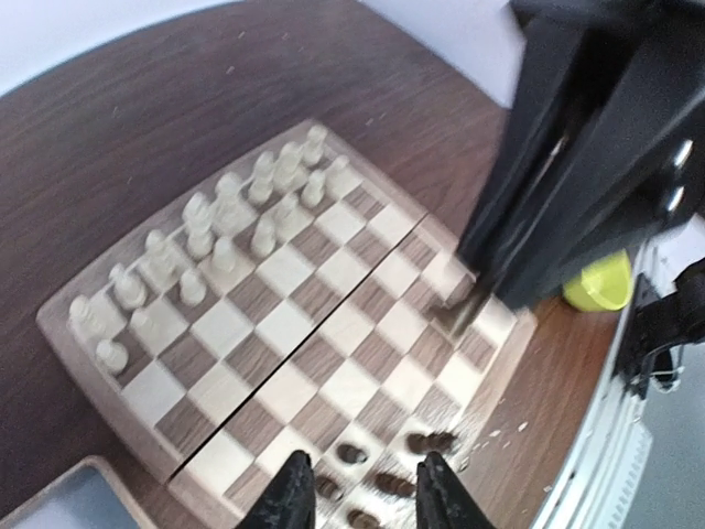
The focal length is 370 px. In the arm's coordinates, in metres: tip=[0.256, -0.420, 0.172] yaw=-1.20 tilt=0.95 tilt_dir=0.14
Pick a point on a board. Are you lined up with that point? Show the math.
Board: at (312, 349)
Going straight down, the gripper lands at: (293, 458)
Gap right in the picture ≈ 0.005 m
Gap up in the picture ≈ 0.071 m
Picture right, in the arm's axes = (cos(yaw), sin(yaw)) = (cos(-1.20), sin(-1.20)) = (0.362, -0.932)
Picture up, in the arm's axes = (-sin(yaw), cos(yaw)) = (0.932, 0.362)
Move = gap right * picture right + gap up * picture up = 0.005 * (0.362, -0.932) + 0.071 * (0.932, 0.362) = (0.068, 0.021) m
New position = tip + move = (0.256, -0.420) + (0.068, 0.021) = (0.324, -0.399) m
Distance to move = sqrt(0.068^2 + 0.021^2) = 0.071 m
Lined up (within 0.02 m)? 0.071 >= 0.02, so no
